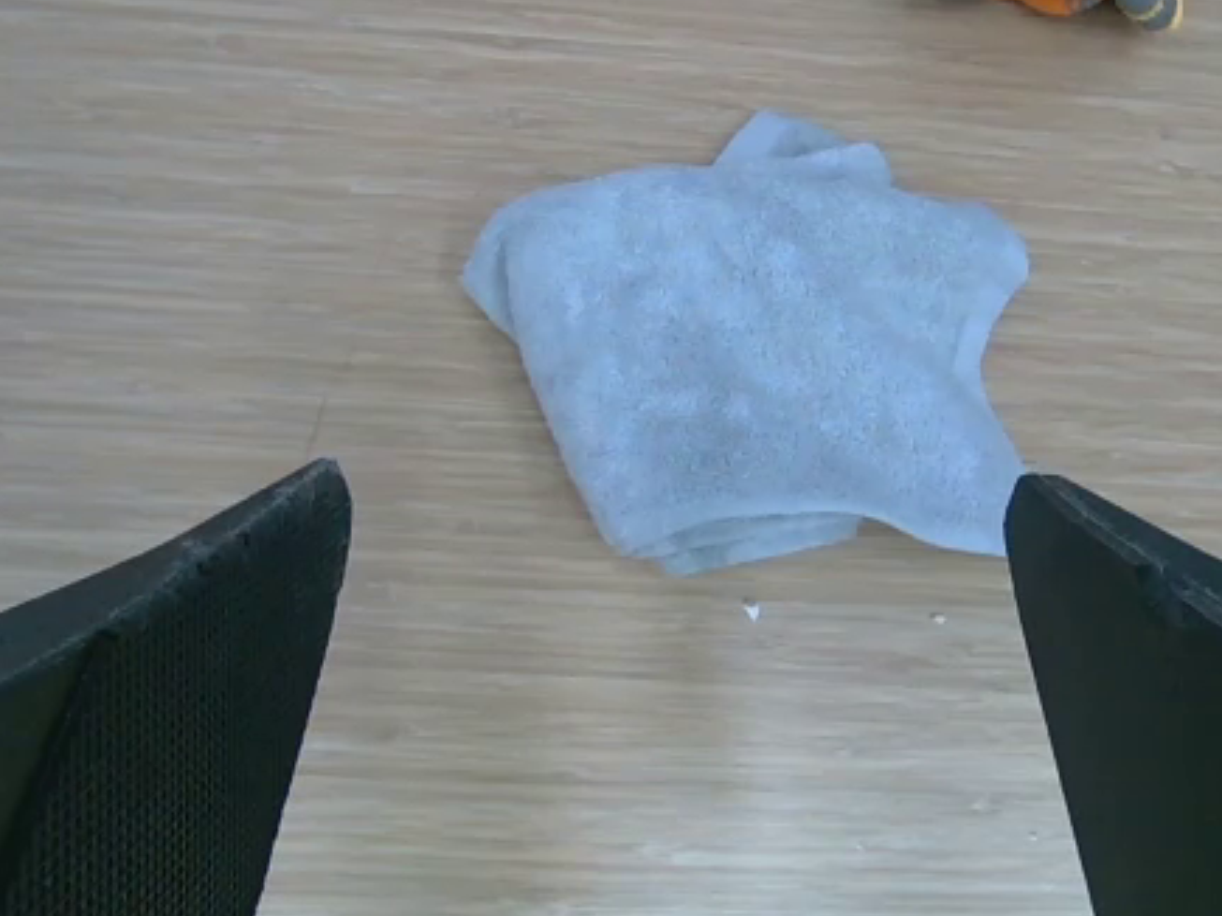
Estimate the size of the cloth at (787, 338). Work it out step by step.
Actual size ~ 16.6 cm
Edges: (524, 353), (990, 328)
Size in pixels = sqrt((990 - 524)**2 + (353 - 328)**2) = 467 px
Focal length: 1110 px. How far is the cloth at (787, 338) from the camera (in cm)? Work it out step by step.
Distance = focal length * actual size / size in pixels = 1110 * 16.6 / 467 = 39.5 cm
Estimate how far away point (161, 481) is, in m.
0.38
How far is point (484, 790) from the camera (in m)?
0.35
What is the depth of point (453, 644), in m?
0.37
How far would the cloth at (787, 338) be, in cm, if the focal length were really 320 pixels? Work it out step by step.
Distance = focal length * actual size / size in pixels = 320 * 16.6 / 467 = 11.4 cm
